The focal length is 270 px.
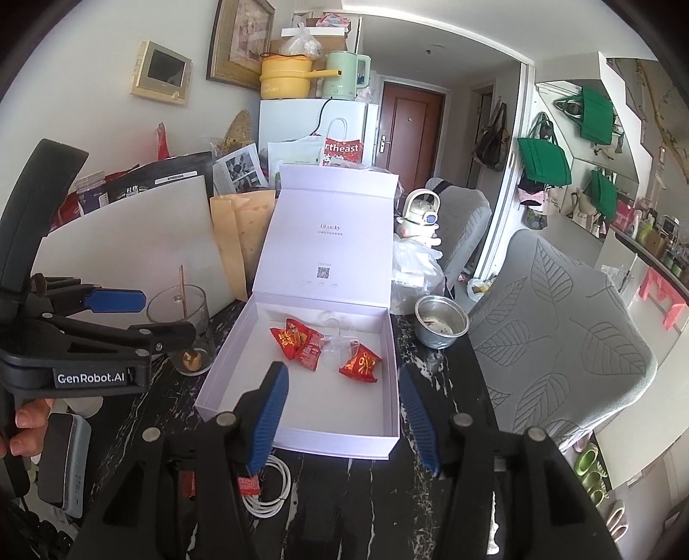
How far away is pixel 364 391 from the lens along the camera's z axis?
343 mm

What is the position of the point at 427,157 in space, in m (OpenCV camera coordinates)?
(1.292, -2.136, 3.459)

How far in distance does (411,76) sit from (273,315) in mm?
3811

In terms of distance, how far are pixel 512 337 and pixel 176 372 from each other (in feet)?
1.97

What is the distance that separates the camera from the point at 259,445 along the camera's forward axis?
0.232ft

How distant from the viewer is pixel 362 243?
0.44 meters

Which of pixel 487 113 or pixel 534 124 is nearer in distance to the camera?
pixel 534 124

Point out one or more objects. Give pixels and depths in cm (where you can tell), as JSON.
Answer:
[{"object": "spoon", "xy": [183, 293], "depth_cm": 32.0}, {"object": "grey leaf-patterned chair", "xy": [565, 335], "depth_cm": 34.1}, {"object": "coiled white cable", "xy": [270, 486]}, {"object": "clear plastic wrapper", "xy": [337, 333]}, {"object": "metal bowl", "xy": [440, 320], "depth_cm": 46.6}, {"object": "open white gift box", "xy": [390, 348], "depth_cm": 35.6}]

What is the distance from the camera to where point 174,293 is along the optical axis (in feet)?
1.05

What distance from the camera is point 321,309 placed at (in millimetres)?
420

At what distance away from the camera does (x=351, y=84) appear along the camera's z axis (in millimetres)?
843

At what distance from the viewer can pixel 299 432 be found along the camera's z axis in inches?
9.33

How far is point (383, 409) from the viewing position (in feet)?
1.05

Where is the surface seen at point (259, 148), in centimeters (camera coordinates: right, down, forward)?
(-36.4, -66.1, 99.3)

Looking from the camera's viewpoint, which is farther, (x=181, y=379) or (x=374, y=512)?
(x=181, y=379)

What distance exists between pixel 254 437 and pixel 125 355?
2.78 inches

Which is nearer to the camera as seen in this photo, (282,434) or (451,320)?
(282,434)

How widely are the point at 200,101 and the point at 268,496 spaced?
1.00 meters
